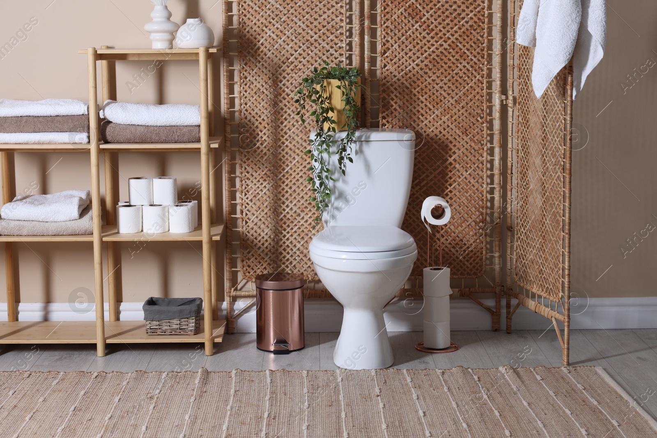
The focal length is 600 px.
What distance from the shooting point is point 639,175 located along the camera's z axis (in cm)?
268

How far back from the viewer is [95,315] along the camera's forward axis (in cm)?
272

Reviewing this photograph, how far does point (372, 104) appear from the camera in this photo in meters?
2.63

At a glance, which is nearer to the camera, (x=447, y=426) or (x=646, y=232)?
(x=447, y=426)

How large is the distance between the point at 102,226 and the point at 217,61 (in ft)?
2.89

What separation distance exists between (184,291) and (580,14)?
1.98m

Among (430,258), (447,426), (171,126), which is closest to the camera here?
(447,426)

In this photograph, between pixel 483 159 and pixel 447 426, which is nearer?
pixel 447 426

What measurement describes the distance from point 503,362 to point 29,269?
2.10 metres

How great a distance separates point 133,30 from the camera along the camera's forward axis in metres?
2.57

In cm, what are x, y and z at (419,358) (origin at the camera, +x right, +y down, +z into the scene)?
(37, 56, 240)

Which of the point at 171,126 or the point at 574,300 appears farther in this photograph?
the point at 574,300

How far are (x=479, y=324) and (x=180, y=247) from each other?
55.7 inches

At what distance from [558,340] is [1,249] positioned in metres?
2.50

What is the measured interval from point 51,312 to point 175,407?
109 centimetres

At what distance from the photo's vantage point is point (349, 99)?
7.98ft

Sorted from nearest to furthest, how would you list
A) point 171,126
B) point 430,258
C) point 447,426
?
point 447,426 < point 171,126 < point 430,258

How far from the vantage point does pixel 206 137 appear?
229cm

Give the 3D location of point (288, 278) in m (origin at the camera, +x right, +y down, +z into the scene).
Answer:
(-0.17, 0.26, 2.57)

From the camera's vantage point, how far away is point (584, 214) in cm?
269

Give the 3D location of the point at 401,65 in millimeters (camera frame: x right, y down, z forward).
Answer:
(318, -666, 2590)

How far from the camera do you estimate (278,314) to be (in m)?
2.46

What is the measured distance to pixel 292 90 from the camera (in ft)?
8.53
